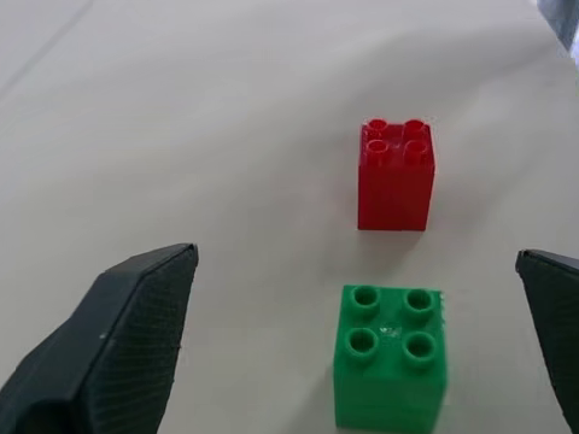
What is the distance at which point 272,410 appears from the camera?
16.1 centimetres

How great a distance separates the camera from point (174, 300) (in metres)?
0.088

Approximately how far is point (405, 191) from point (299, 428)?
106 mm

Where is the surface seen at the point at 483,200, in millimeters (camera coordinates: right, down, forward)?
(94, -8, 225)

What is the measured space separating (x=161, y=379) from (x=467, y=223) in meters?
0.173

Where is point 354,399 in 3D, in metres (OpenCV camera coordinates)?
(0.019, 0.055, 0.139)

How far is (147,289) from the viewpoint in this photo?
7.6cm

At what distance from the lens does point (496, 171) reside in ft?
0.790

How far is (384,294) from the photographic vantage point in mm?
147

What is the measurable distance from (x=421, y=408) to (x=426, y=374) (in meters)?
0.016

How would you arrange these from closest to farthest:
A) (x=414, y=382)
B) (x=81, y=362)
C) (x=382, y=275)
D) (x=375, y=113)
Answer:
(x=81, y=362), (x=414, y=382), (x=382, y=275), (x=375, y=113)

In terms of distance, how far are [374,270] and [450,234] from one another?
0.133ft

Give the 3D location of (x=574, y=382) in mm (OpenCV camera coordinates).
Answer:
(48, 28, 75)

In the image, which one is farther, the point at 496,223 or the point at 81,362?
the point at 496,223

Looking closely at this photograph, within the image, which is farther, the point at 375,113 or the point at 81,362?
the point at 375,113

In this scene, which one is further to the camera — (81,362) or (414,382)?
(414,382)

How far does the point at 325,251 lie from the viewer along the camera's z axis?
0.710 ft

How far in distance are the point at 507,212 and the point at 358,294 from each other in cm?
11.0

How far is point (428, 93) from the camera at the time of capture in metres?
0.307

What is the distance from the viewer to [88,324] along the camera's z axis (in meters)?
0.067

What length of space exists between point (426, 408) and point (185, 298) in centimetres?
8.2

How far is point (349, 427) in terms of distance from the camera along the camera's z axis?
6.03 inches

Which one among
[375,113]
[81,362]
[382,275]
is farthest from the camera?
[375,113]
